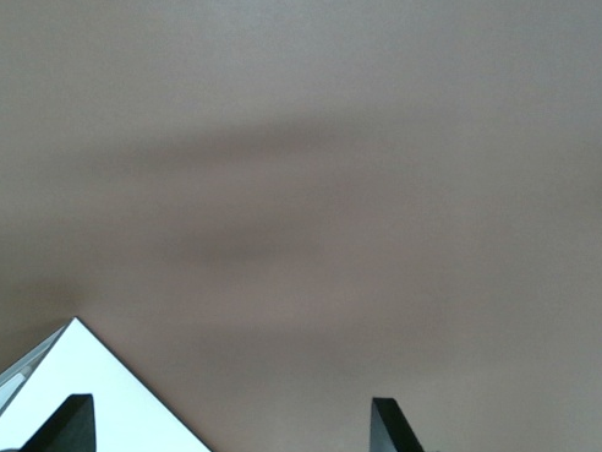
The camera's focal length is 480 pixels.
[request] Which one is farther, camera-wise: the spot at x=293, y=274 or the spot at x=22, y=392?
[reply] The spot at x=293, y=274 sits farther back.
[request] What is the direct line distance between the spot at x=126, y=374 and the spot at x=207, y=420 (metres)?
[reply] Looks like 0.109 m.
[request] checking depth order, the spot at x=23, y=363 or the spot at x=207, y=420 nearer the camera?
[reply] The nearer one is the spot at x=23, y=363.
